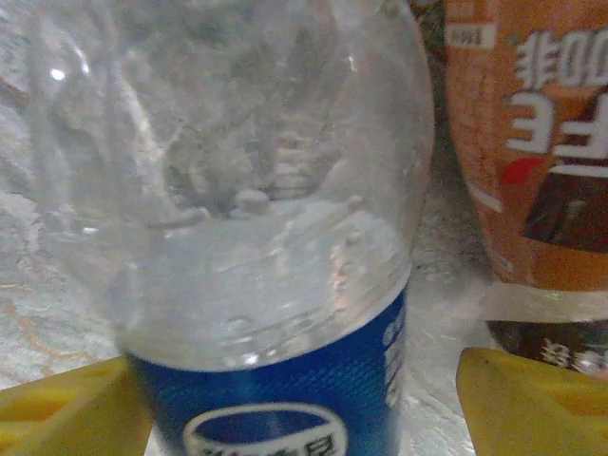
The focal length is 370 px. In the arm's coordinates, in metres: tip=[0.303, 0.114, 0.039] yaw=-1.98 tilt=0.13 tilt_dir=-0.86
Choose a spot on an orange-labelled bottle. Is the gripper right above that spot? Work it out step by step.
Orange-labelled bottle: at (541, 142)
Spot straight below the gripper: (303, 313)
Gap right in the picture ≈ 0.038 m
Gap up in the picture ≈ 0.057 m
Picture right, in the arm's axes = (cos(yaw), sin(yaw)) = (cos(-1.98), sin(-1.98)) = (-0.398, -0.917)
Picture up, in the arm's axes = (-sin(yaw), cos(yaw)) = (0.917, -0.398)
Move = gap right × picture right + gap up × picture up = 0.038 × (-0.398, -0.917) + 0.057 × (0.917, -0.398) = (0.037, -0.058) m
New position = tip + move = (0.303, 0.114) + (0.037, -0.058) = (0.340, 0.056) m
Length of the move = √(0.037² + (-0.058)²) = 0.069 m
Lined up (within 0.02 m)? 0.069 ≥ 0.02, so no
